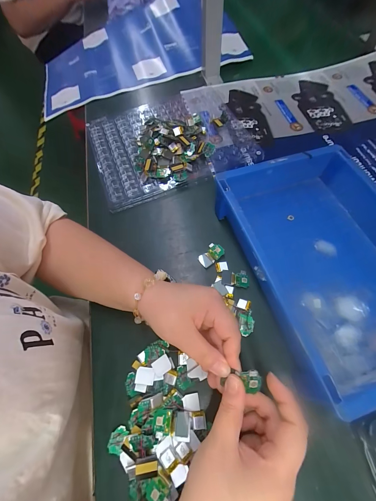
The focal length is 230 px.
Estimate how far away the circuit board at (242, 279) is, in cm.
32.1
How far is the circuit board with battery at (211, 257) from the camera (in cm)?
34.2
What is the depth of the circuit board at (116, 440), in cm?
25.1
